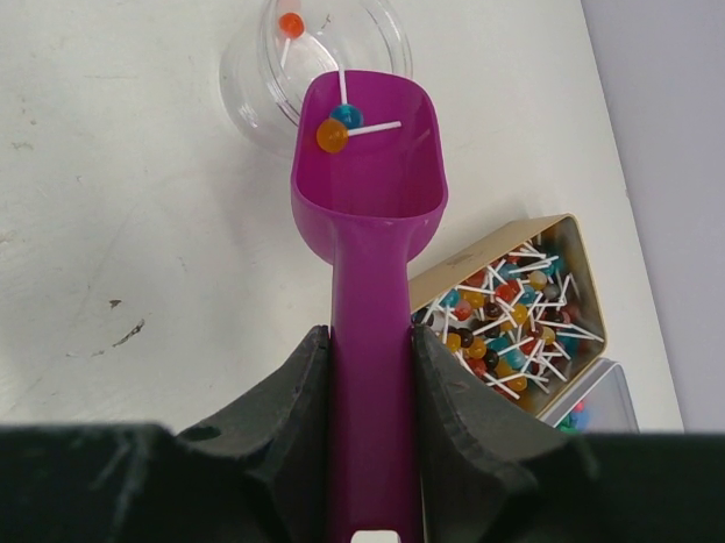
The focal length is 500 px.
Input: Depth to pixel (622, 324), please. Use cm.
Output: 49 cm
Input: Estimate how far from the lens pixel (392, 59) is. Use cm.
Output: 34 cm
Input: quick check: pixel (50, 114) or pixel (417, 434) closer to cam?
Output: Pixel (417, 434)
Input: what depth is pixel (490, 306) at
Use cm.
Output: 36 cm
Input: Camera-to-pixel (141, 269) range, in cm?
Output: 25 cm
Input: how far away is pixel (272, 44) from the camera in this shot
Use cm.
Output: 26 cm
Input: Between pixel (141, 269) and pixel (622, 324), what's the distance, in cm?
Output: 44 cm
Input: If you stretched a string from pixel (417, 434) straight to pixel (272, 44), how long would it be, in cm?
Output: 22 cm
